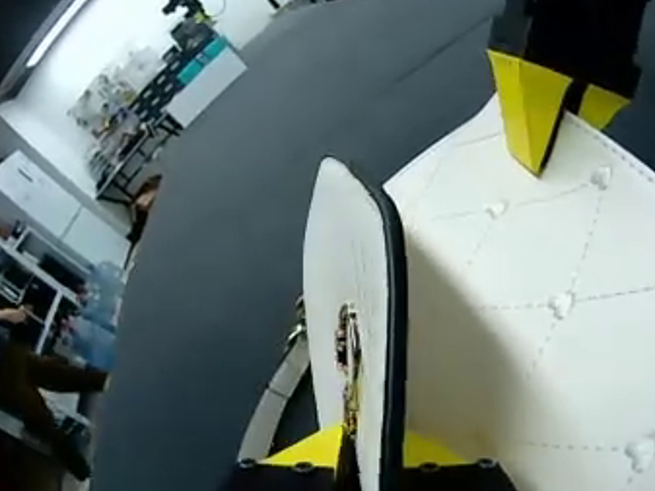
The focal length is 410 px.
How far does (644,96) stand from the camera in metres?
0.172

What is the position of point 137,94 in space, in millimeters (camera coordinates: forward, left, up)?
(4970, 2633, 2113)

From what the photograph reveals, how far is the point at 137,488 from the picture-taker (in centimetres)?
26.1

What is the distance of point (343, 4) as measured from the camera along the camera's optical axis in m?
1.006

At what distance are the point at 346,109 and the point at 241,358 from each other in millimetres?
279

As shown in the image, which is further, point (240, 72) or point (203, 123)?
point (240, 72)

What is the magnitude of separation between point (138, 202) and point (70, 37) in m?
2.626

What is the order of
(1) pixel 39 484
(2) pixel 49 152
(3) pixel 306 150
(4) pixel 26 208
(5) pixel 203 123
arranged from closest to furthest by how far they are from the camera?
1. (3) pixel 306 150
2. (5) pixel 203 123
3. (1) pixel 39 484
4. (4) pixel 26 208
5. (2) pixel 49 152

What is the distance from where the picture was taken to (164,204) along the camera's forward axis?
0.774 metres

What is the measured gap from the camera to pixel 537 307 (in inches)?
4.15

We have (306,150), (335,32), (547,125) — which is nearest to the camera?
(547,125)

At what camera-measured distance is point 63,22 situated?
4086 millimetres

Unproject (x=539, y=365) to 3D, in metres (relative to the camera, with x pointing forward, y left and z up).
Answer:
(0.093, -0.055, -0.031)

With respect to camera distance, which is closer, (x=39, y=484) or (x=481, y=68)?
(x=481, y=68)

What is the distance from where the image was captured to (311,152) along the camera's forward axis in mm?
407

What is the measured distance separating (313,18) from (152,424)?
1237 millimetres

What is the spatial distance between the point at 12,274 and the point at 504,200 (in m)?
4.683

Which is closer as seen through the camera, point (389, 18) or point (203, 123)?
point (389, 18)

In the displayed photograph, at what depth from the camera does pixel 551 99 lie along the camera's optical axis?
11.3 centimetres

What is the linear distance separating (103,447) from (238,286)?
0.773ft

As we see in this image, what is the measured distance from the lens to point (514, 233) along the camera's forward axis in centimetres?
12.8

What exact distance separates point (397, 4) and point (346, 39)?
4.39 inches

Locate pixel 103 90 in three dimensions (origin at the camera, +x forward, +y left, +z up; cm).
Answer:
(480.1, 310.3, 218.9)
